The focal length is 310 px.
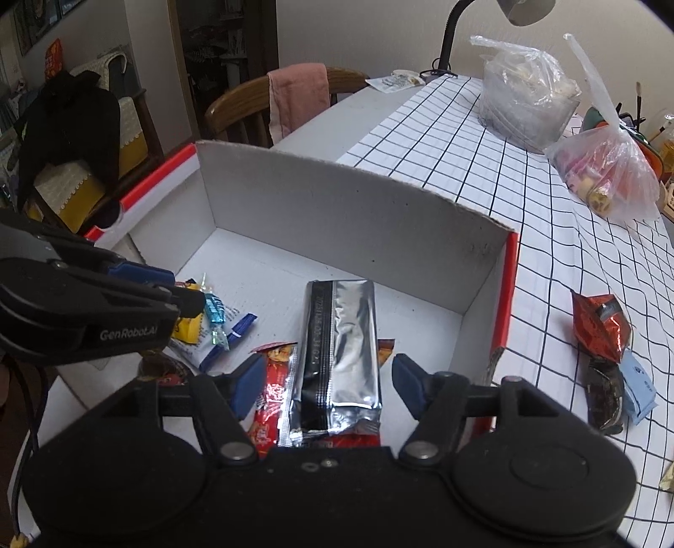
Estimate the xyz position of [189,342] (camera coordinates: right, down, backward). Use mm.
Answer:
(-110, 43, -224)

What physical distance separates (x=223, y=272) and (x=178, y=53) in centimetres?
199.5

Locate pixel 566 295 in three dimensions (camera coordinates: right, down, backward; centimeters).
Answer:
(26.6, 1.0, -28.0)

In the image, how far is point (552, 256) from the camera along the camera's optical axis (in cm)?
31.5

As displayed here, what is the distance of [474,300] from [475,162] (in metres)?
0.308

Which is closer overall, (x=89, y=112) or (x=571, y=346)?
(x=571, y=346)

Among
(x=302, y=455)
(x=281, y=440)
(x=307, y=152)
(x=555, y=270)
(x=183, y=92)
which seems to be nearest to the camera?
(x=302, y=455)

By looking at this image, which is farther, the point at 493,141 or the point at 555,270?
the point at 493,141

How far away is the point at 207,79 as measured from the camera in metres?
2.548

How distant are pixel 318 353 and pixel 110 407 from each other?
0.113 metres

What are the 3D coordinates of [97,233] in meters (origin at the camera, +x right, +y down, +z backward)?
(-0.173, -0.039, -0.184)

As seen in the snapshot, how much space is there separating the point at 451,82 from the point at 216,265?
721 millimetres

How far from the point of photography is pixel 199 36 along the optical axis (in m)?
2.336

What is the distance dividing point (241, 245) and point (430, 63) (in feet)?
2.832

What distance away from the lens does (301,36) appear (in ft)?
2.774

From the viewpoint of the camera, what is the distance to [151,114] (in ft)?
4.770

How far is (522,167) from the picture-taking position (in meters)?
0.438

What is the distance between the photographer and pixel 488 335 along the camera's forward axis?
0.515 feet

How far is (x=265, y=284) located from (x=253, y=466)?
24.0cm

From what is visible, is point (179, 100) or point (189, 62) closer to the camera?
point (179, 100)

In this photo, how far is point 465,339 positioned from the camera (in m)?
0.221

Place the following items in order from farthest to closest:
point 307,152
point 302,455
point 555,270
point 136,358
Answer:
point 307,152 → point 555,270 → point 136,358 → point 302,455

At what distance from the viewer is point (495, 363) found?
13.6cm
